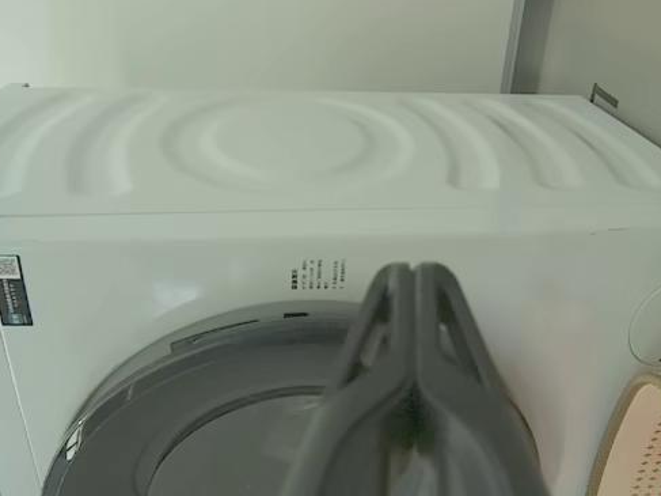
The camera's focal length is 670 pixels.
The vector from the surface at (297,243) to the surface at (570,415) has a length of 32.6 centimetres.
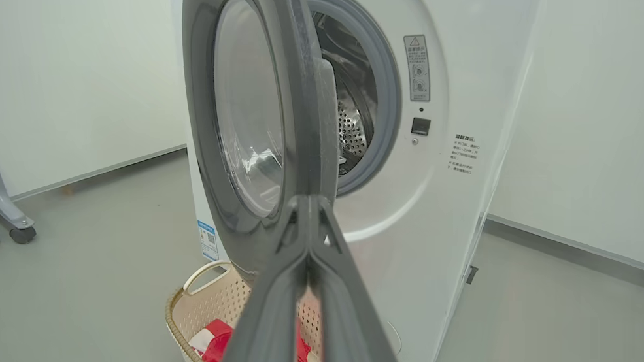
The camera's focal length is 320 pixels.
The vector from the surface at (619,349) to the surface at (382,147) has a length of 71.4 centimetres.
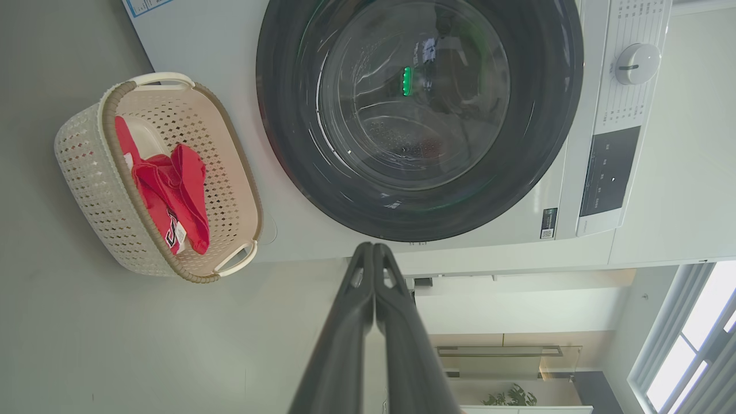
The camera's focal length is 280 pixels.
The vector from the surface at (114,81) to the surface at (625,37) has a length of 78.5 centimetres.
